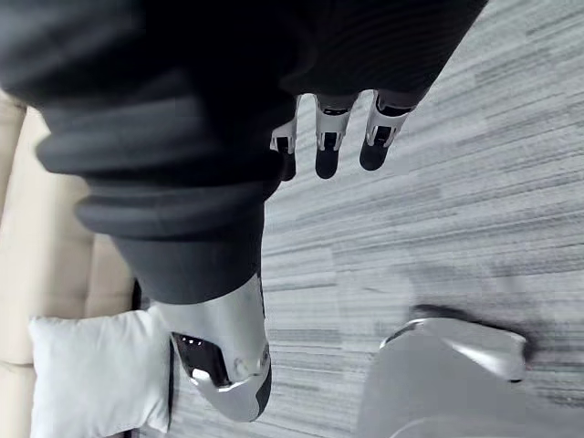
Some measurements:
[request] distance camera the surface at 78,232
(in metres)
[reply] About 1.022 m.
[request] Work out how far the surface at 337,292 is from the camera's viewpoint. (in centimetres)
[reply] About 67.5 cm.
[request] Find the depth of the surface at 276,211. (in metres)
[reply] About 0.831 m.
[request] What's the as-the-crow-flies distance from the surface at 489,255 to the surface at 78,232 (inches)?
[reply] About 49.6 in.
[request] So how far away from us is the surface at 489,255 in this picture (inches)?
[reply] About 20.3 in.
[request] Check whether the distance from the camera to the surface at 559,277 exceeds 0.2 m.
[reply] Yes.
